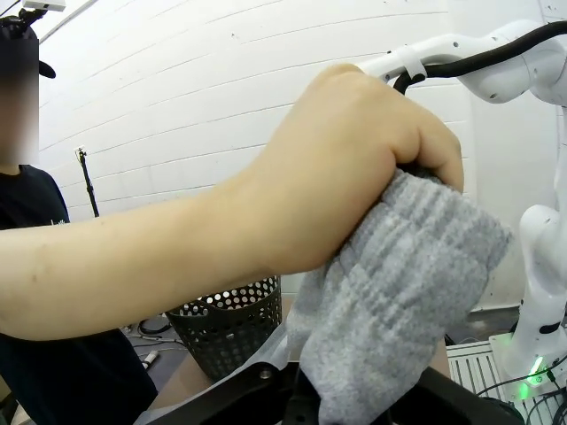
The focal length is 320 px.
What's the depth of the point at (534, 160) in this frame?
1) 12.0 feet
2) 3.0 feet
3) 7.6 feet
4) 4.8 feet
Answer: 4
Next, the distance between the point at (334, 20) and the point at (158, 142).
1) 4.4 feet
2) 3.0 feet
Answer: 1
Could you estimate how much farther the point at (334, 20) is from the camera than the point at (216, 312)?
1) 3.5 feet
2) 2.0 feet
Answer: 1
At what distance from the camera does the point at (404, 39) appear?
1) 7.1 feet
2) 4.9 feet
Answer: 2
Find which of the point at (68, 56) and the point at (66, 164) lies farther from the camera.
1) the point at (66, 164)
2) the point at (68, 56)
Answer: 1
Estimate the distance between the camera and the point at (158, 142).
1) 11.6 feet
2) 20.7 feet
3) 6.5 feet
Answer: 3
